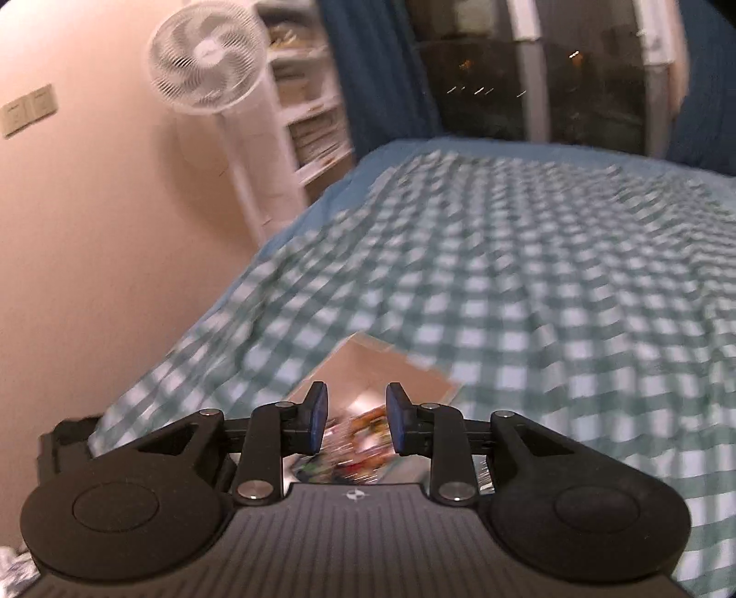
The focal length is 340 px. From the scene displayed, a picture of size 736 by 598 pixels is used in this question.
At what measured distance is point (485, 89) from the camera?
1.186 meters

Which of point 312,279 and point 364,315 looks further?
point 312,279

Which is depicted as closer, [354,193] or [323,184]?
[354,193]

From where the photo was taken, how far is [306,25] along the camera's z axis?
1042mm

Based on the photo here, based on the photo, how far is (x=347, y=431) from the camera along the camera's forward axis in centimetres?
23.0

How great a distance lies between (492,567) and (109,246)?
1057mm

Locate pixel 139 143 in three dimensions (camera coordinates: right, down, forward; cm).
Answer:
(-65.2, -48.7, 78.2)

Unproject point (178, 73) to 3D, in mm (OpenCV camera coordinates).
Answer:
(-470, -611, 647)

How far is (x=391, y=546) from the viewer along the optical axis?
4.3cm

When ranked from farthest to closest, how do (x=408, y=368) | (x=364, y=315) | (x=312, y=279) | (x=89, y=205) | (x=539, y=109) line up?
1. (x=539, y=109)
2. (x=89, y=205)
3. (x=312, y=279)
4. (x=364, y=315)
5. (x=408, y=368)

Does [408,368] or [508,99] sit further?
[508,99]

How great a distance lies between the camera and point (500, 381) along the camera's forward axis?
38.6 centimetres

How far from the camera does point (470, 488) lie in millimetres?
57

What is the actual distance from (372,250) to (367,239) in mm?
44

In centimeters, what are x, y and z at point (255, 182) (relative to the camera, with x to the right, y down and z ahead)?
(-35.5, -43.3, 109.8)

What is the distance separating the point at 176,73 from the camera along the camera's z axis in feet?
2.114

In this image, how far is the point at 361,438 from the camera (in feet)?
0.723

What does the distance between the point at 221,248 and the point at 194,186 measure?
0.258m

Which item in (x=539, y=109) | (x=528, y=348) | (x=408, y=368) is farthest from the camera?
(x=539, y=109)

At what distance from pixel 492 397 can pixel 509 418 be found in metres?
0.316

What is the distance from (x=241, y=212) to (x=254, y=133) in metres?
0.329

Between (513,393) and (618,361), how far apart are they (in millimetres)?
156

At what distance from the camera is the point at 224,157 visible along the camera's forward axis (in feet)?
3.562
